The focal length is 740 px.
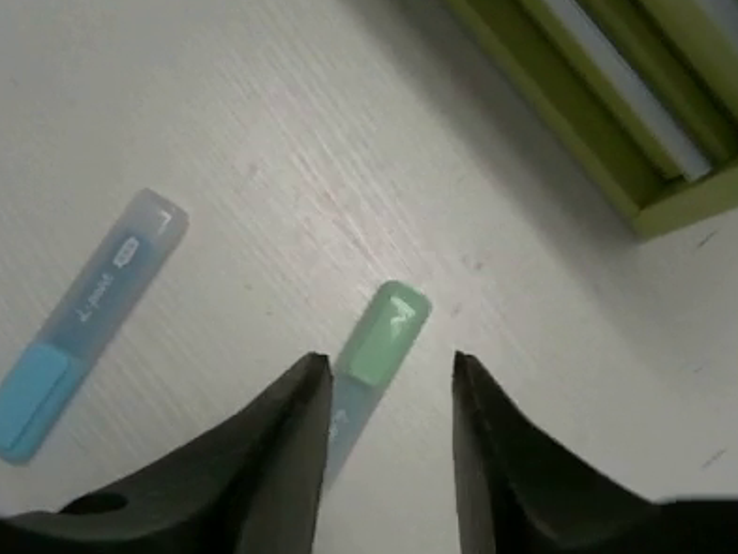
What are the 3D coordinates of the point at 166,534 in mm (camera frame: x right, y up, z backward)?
(-17, -21, -61)

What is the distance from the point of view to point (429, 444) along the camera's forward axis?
31.7 centimetres

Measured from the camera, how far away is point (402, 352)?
317mm

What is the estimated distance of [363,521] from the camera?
1.017 feet

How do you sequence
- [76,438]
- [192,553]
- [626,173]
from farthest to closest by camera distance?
1. [626,173]
2. [76,438]
3. [192,553]

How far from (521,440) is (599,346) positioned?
0.820 feet

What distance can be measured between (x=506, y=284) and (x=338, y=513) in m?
0.124

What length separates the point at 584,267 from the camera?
0.336m

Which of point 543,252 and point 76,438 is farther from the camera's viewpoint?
point 543,252

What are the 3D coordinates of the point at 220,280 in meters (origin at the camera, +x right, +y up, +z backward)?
(-0.062, -0.002, -0.317)

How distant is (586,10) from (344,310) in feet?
0.508

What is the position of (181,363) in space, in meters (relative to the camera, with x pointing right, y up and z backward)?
(-0.078, -0.036, -0.311)

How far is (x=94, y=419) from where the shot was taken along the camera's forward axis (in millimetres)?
304

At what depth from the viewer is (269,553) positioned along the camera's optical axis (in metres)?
0.086

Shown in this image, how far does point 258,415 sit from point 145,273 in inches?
8.47

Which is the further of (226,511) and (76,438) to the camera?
(76,438)

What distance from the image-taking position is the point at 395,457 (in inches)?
12.41

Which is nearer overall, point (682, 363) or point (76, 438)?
point (76, 438)

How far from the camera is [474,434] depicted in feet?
0.335

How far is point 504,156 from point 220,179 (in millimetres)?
128

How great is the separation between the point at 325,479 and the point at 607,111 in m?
0.202

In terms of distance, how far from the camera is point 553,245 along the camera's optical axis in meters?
0.336

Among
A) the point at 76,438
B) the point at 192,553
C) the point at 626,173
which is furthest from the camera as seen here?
the point at 626,173
